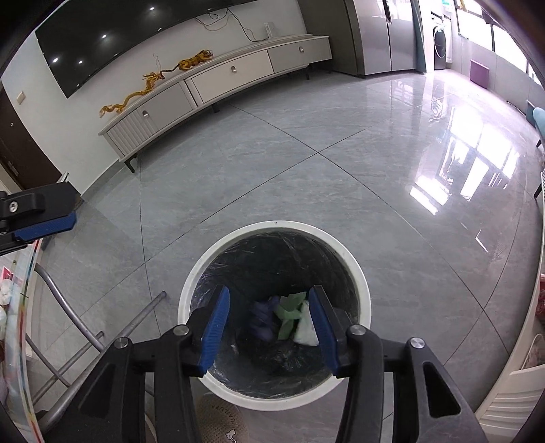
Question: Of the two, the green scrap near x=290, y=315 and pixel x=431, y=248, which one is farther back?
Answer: pixel x=431, y=248

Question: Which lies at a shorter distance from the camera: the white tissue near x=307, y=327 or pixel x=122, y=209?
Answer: the white tissue near x=307, y=327

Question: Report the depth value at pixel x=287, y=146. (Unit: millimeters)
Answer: 838 millimeters

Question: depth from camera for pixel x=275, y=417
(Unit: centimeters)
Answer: 34.9 centimeters

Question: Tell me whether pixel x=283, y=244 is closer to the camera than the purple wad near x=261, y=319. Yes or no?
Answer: yes

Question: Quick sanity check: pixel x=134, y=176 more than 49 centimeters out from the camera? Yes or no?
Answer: yes

